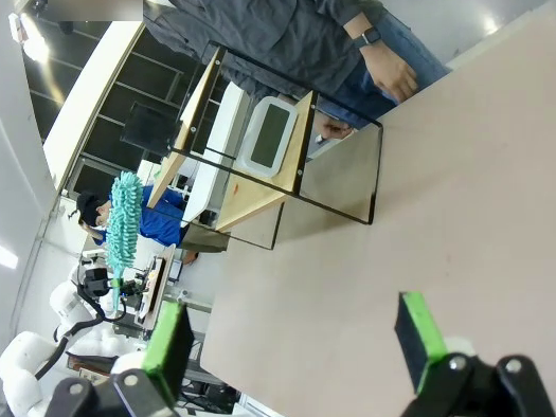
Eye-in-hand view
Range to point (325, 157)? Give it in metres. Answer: 0.889 metres
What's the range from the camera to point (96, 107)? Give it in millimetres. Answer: 4670 millimetres
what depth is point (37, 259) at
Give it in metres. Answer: 4.661 metres
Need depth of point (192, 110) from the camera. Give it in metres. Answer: 0.559 metres
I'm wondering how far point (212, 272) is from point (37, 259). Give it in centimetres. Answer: 290.6 centimetres
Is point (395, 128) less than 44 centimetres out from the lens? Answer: no
